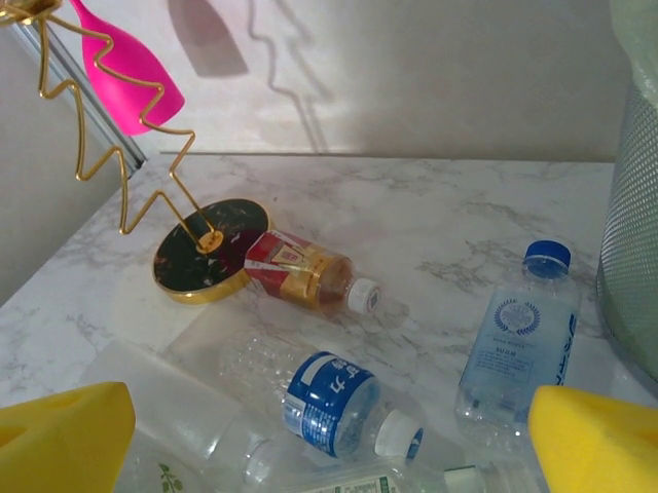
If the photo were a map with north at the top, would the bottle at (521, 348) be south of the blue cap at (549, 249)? Yes
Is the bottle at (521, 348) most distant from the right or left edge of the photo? Left
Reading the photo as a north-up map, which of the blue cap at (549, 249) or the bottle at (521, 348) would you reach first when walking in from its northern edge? The blue cap
